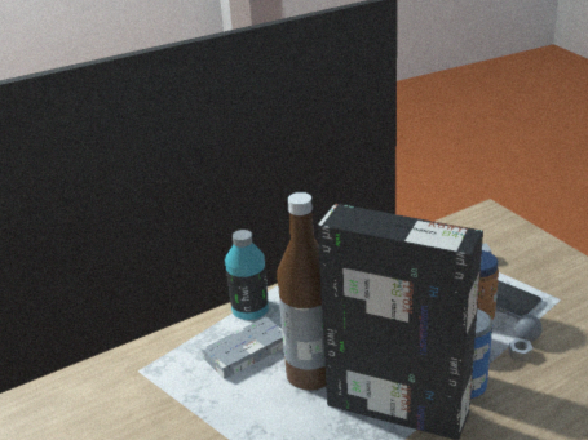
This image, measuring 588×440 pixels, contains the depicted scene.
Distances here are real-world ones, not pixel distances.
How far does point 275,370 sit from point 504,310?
1.264ft

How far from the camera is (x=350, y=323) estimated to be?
3.419 ft

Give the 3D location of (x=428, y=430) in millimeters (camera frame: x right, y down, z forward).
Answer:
(183, 287, 1080)

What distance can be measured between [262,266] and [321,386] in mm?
225

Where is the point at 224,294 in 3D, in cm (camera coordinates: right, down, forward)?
(-15.2, 16.6, 179.5)

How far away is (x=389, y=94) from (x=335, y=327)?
86.5cm

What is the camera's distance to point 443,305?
3.156 ft

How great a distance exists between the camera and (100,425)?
114.5cm

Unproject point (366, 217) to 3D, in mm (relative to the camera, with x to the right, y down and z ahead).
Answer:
(90, -3, 992)

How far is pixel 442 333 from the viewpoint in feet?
3.231

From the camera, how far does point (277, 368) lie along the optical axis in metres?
1.218

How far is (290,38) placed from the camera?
1.602m

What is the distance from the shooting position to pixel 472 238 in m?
0.937

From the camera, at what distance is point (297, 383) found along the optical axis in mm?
1173

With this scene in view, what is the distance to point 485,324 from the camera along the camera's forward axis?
1.082 meters
